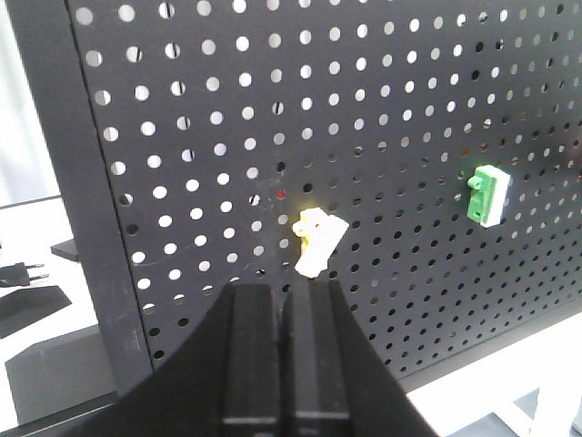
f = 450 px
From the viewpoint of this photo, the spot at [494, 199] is 28.6 cm away.
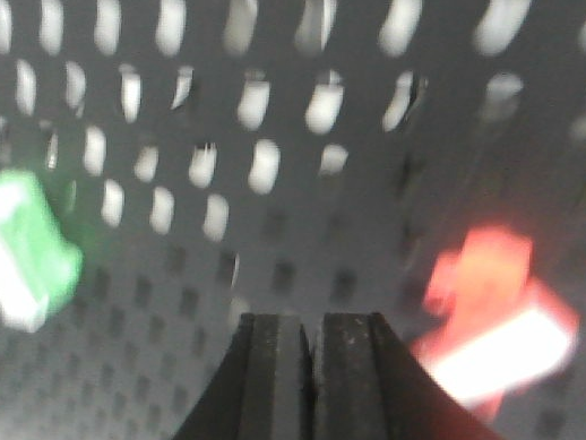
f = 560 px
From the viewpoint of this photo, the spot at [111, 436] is 23.9 cm away.
